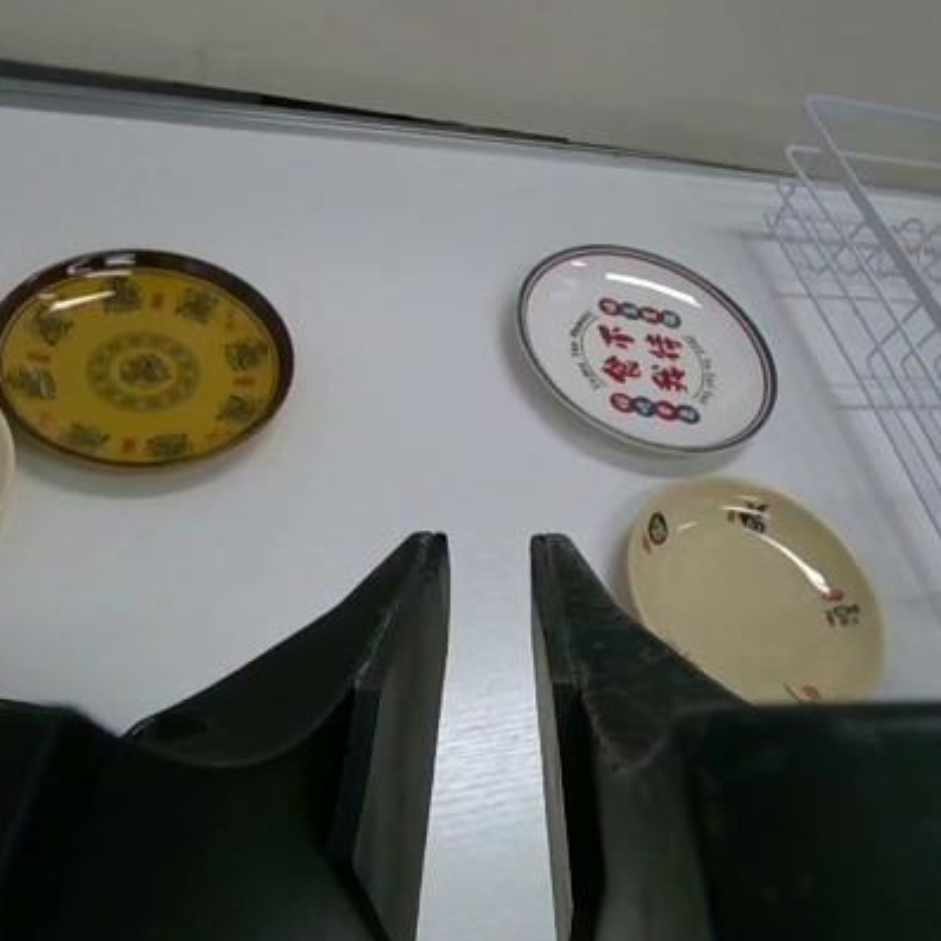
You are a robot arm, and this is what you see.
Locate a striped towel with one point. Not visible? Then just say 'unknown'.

unknown

Quick check: fingertips to the yellow patterned plate at pixel (136, 359), along the approach axis, how far? Use centimetres. Not visible? Then just say 'unknown'.

25.4 cm

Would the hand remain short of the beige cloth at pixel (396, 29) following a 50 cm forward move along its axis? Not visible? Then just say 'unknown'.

unknown

